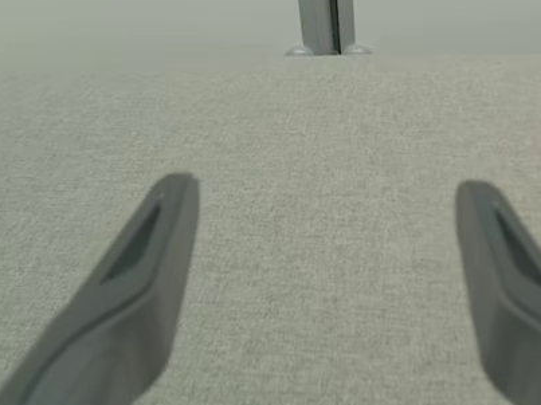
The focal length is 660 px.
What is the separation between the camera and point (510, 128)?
34.7 centimetres

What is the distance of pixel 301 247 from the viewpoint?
11.42 inches

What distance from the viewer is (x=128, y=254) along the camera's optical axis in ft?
0.30

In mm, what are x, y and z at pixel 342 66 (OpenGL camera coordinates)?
(51, 96, -453)

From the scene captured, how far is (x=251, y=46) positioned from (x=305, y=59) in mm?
345

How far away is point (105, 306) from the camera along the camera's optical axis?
83mm

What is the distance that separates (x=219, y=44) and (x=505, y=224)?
0.74m

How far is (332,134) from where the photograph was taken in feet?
1.20

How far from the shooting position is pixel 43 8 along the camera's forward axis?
0.83m

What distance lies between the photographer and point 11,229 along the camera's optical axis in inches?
13.10

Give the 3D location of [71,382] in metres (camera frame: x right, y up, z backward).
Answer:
(-0.021, -0.019, -0.074)

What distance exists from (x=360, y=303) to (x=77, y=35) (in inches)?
27.34

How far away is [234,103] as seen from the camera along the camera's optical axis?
415 millimetres

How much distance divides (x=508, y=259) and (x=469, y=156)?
0.25 metres

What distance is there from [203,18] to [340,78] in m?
0.40

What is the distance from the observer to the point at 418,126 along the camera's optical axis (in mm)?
361

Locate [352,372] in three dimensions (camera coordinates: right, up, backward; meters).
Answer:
(0.030, -0.060, -0.237)

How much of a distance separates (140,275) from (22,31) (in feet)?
2.82
